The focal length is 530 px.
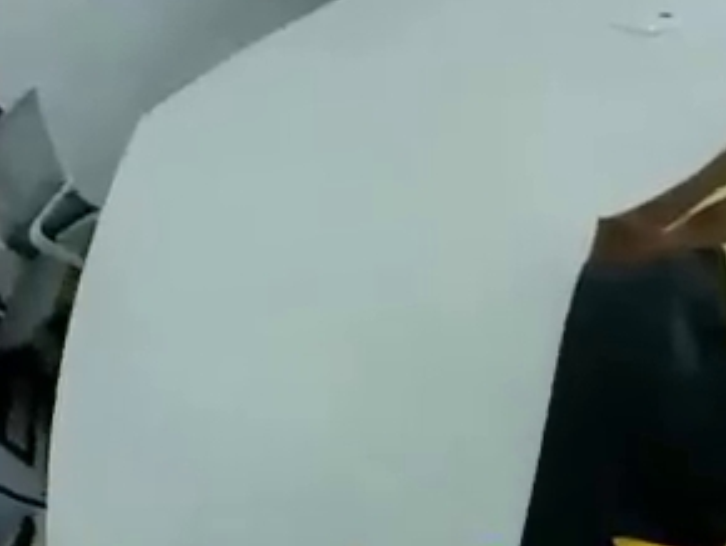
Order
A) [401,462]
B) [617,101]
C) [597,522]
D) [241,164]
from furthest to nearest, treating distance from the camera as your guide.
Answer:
[241,164] → [617,101] → [401,462] → [597,522]

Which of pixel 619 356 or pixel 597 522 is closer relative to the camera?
pixel 597 522

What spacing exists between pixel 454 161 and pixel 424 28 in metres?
0.263

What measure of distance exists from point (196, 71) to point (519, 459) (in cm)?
245.6

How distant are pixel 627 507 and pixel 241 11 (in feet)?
8.174

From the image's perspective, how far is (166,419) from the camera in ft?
0.749

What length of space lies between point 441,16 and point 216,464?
1.458 ft

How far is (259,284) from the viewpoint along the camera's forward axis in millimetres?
264

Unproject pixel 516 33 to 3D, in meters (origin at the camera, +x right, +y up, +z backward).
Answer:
(0.105, 0.184, -0.365)

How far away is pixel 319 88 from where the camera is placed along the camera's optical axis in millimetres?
445

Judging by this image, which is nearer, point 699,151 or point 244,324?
point 699,151

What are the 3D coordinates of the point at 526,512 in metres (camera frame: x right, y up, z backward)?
(0.041, -0.064, -0.127)

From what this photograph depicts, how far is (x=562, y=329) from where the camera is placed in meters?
0.163

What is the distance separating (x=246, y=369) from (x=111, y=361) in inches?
4.82

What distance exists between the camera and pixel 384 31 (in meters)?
0.506

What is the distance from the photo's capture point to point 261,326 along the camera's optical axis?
23.8 cm

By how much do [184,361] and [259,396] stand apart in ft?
0.209

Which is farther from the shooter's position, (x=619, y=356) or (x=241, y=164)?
(x=241, y=164)

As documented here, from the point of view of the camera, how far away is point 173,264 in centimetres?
33.1

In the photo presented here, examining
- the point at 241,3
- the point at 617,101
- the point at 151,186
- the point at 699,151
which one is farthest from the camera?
the point at 241,3

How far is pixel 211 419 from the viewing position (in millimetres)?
213

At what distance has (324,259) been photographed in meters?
0.252

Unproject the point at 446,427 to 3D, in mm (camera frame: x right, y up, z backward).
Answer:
(25, -47, -158)
